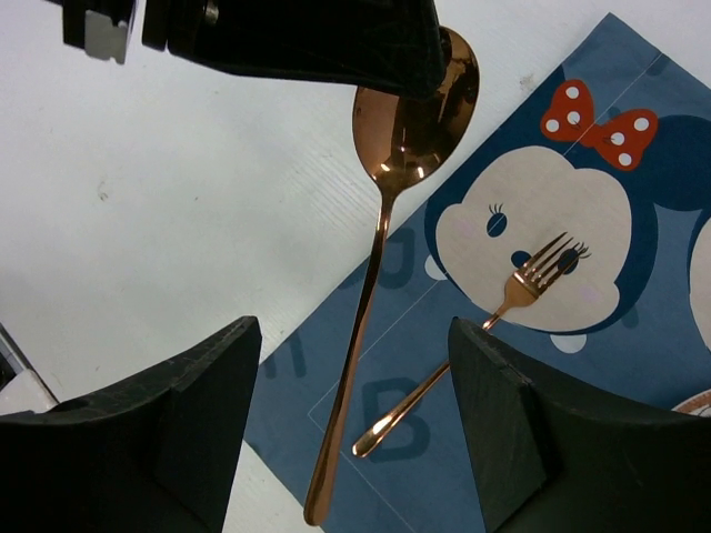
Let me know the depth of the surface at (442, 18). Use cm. 34.7
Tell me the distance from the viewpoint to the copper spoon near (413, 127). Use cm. 15.0
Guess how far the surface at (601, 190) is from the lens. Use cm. 30.8
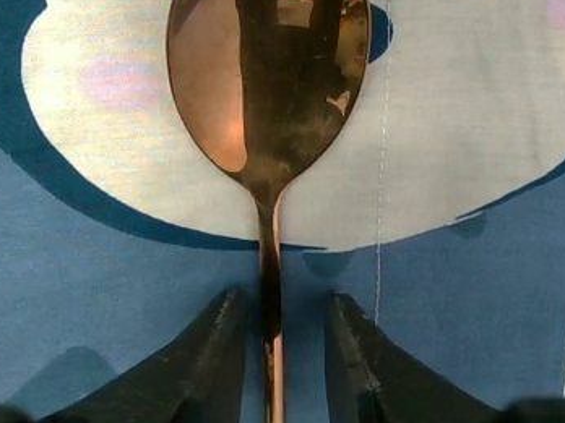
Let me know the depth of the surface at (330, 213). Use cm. 14.5
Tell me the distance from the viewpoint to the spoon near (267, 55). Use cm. 11.9
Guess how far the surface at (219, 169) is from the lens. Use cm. 12.8
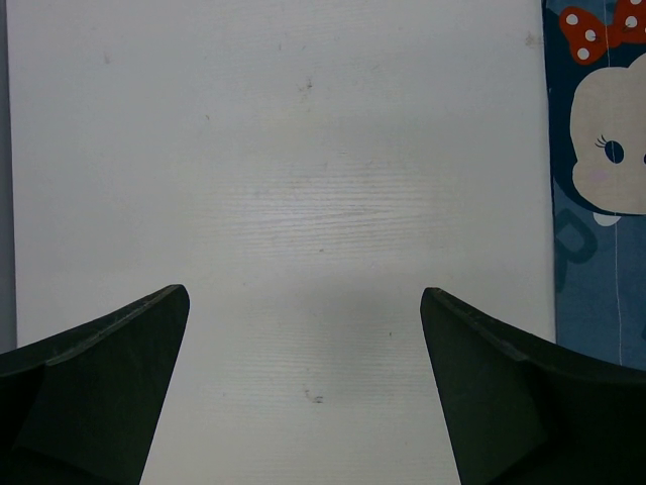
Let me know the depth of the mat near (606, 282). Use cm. 31.9
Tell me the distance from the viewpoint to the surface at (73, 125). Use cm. 36.7
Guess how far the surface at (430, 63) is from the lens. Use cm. 33.5
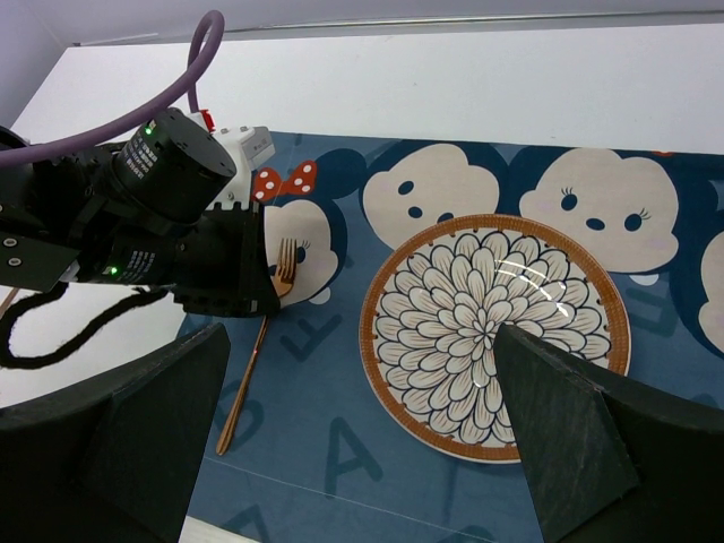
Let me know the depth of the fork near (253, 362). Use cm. 42.1
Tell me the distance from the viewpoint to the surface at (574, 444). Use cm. 9.2
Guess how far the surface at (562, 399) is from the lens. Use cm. 9.7
